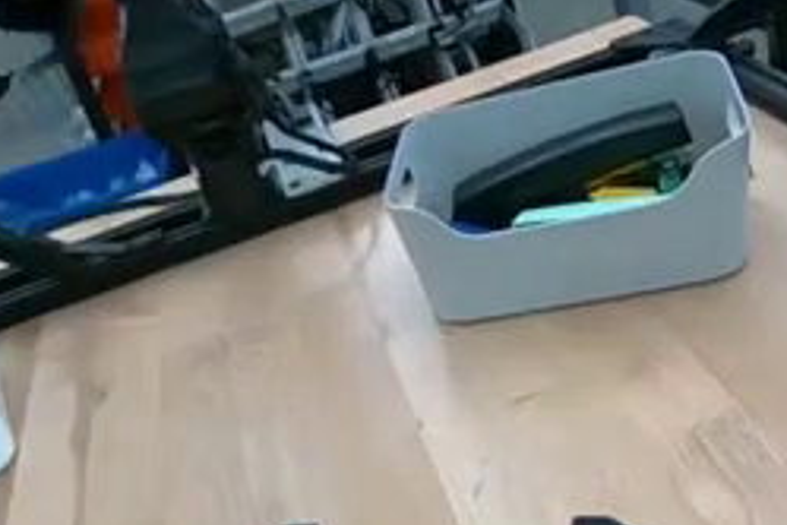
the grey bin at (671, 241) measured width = 7.2 inches
